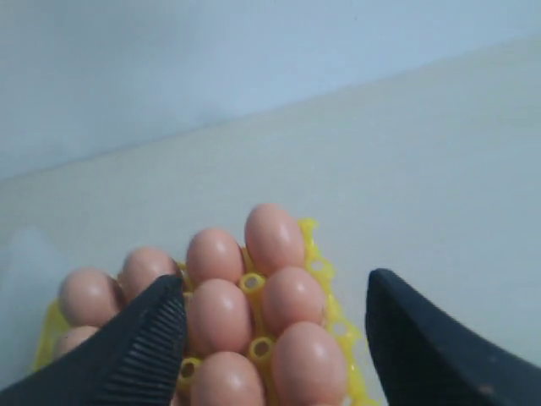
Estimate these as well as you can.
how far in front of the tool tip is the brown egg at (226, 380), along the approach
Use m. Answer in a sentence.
Moving straight along its axis, the tool tip reaches the level of the brown egg at (226, 380) after 0.072 m.
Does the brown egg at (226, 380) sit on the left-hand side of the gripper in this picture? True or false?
True.
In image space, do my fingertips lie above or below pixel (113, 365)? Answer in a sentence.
The fingertips appear above pixel (113, 365) in the picture.
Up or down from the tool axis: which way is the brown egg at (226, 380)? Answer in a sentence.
For pointing at the brown egg at (226, 380), the required vertical shift in the gripper frame is down.
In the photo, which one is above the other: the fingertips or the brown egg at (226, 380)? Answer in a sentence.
The fingertips appear above the brown egg at (226, 380) in the photo.
